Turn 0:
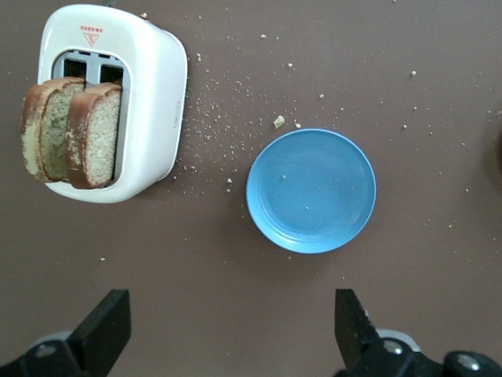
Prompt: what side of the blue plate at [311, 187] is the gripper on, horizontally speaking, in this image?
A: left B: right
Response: A

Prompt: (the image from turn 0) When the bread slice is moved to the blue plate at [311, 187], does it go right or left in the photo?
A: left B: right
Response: B

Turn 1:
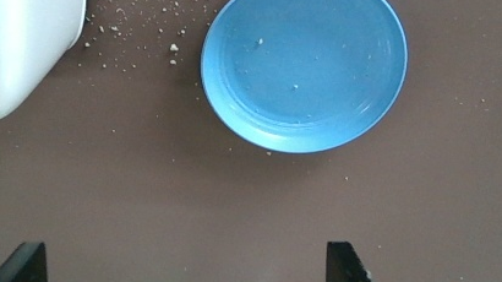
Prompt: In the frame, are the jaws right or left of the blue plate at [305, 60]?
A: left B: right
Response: A

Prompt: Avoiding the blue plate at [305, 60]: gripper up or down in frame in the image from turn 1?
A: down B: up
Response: A

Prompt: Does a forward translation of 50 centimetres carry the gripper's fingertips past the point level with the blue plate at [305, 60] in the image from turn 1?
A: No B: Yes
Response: B

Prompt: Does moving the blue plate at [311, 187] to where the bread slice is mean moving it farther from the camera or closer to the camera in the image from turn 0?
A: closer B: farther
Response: A

